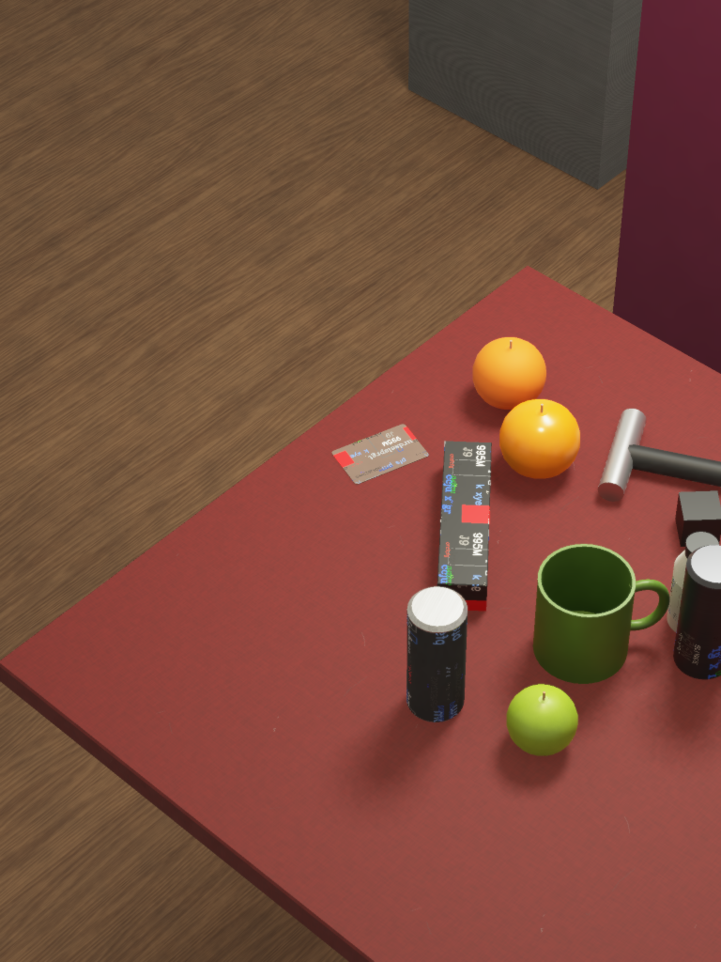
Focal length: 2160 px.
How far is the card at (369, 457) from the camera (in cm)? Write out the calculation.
Physical size ~ 8.4 cm
Opposite edges: (343, 468), (415, 439)
Size in the image = sqrt((415 - 343)**2 + (468 - 439)**2) = 78 px
Distance from the camera = focal length * physical size / size in the image = 2160 * 8.4 / 78 = 232.6 cm
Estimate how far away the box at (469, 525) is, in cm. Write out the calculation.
Physical size ~ 4.6 cm
Opposite edges: (440, 525), (488, 526)
Size in the image = sqrt((488 - 440)**2 + (526 - 525)**2) = 48 px
Distance from the camera = focal length * physical size / size in the image = 2160 * 4.6 / 48 = 207.0 cm
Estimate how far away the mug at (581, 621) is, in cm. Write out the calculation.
Physical size ~ 12.7 cm
Opposite edges: (547, 672), (623, 559)
Size in the image = sqrt((623 - 547)**2 + (672 - 559)**2) = 136 px
Distance from the camera = focal length * physical size / size in the image = 2160 * 12.7 / 136 = 201.7 cm
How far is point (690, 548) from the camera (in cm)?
197.8
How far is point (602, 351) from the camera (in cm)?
232.2
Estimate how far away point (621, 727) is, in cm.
196.8
